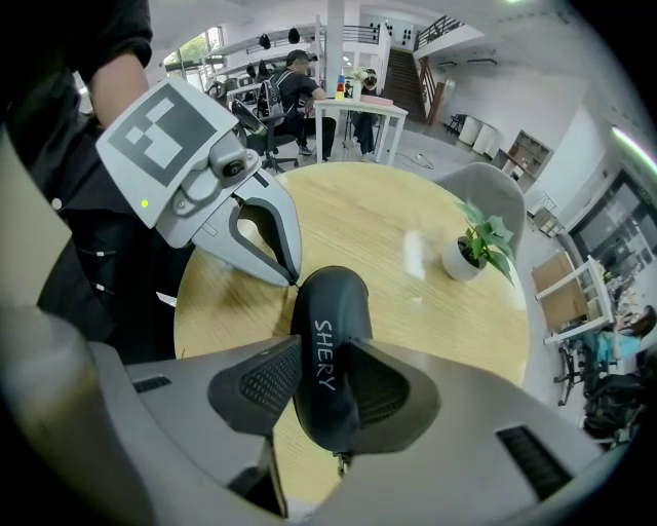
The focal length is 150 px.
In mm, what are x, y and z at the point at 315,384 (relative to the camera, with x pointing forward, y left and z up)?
(89, 7, -85)

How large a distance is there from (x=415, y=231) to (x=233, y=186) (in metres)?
0.257

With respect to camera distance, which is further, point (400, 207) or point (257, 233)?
point (400, 207)

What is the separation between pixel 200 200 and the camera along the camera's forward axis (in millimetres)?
90

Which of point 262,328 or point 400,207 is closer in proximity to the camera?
point 262,328

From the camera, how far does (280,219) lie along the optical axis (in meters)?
0.139

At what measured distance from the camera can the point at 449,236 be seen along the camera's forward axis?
0.758 ft

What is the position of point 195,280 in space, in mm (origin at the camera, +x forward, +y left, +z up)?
(186, 190, -29)

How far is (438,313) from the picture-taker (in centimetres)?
16.5

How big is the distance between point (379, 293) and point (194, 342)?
0.781ft

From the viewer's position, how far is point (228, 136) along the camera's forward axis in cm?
8.1

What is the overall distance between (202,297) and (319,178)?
12.11 inches

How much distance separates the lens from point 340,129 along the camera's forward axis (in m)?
2.403

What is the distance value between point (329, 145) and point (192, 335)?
85.75 inches

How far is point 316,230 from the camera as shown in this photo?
9.15 inches

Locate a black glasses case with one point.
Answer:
(329, 338)

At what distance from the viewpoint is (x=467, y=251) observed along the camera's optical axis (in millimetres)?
159

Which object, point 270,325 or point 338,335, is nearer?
point 338,335
